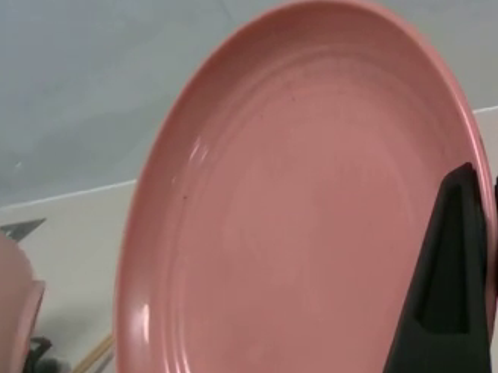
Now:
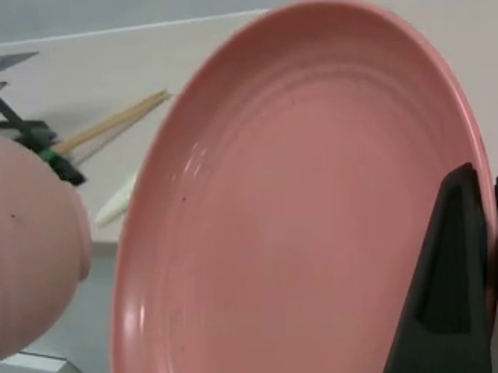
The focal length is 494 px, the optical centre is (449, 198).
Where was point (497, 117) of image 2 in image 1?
hidden
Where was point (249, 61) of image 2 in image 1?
moved
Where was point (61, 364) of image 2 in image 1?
out of view
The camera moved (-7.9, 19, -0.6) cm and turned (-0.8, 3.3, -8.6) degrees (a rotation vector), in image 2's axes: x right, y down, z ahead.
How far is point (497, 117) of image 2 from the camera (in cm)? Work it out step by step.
In image 1: hidden, so can't triangulate
Depth ≈ 41.0 cm
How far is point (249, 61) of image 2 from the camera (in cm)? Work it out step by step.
In image 1: it moved, so can't triangulate
Depth ≈ 16.8 cm
